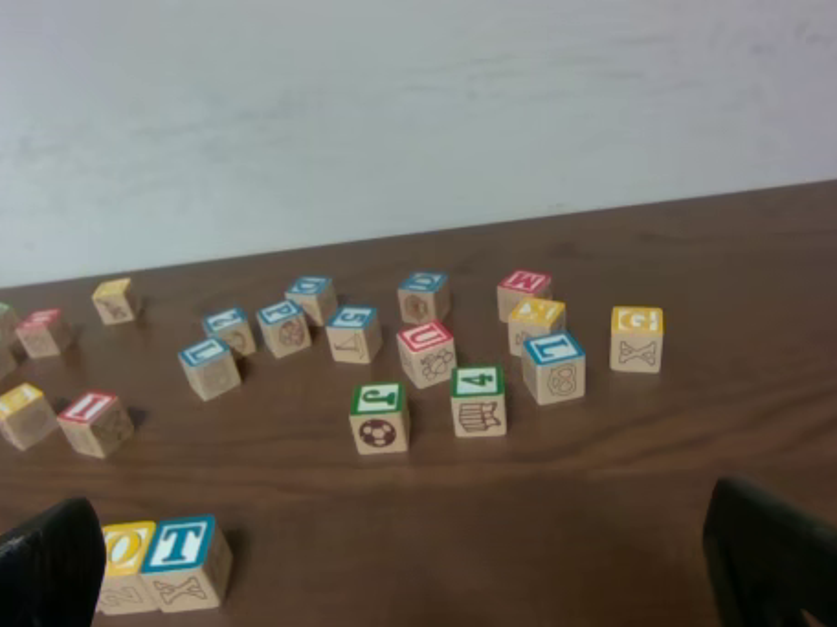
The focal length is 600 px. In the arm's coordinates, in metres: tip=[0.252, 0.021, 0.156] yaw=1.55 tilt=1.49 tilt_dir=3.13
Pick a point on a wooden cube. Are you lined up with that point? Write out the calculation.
Wooden cube: pixel (424, 340)
Going straight down, the gripper lands: below the image
Offset right in the image ≈ 0.001 m
Offset up in the image ≈ 0.271 m
Image right, in the arm's axes = (cos(yaw), sin(yaw)) = (cos(1.55), sin(1.55)) = (0.021, 1.000)
Image up, in the arm's axes = (-sin(yaw), cos(yaw)) = (-1.000, 0.021)
Move = offset right * image right + offset up * image up = 0.001 * (0.021, 1.000) + 0.271 * (-1.000, 0.021) = (-0.271, 0.007) m
New position = tip + move = (0.252, 0.021) + (-0.271, 0.007) = (-0.019, 0.028) m
Distance to move = sqrt((-0.271)^2 + 0.007^2) = 0.271 m
Lined up (within 0.02 m)? 0.271 >= 0.02, so no
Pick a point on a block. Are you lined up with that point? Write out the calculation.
Block: pixel (188, 558)
Going straight down, the gripper lands: below the image
Offset right in the image ≈ -0.114 m
Offset up in the image ≈ 0.117 m
Image right, in the arm's axes = (cos(yaw), sin(yaw)) = (cos(1.55), sin(1.55)) = (0.021, 1.000)
Image up, in the arm's axes = (-sin(yaw), cos(yaw)) = (-1.000, 0.021)
Move = offset right * image right + offset up * image up = -0.114 * (0.021, 1.000) + 0.117 * (-1.000, 0.021) = (-0.119, -0.112) m
New position = tip + move = (0.252, 0.021) + (-0.119, -0.112) = (0.133, -0.091) m
Distance to move = sqrt((-0.119)^2 + (-0.112)^2) = 0.163 m
Lined up (within 0.02 m)? 0.163 >= 0.02, so no
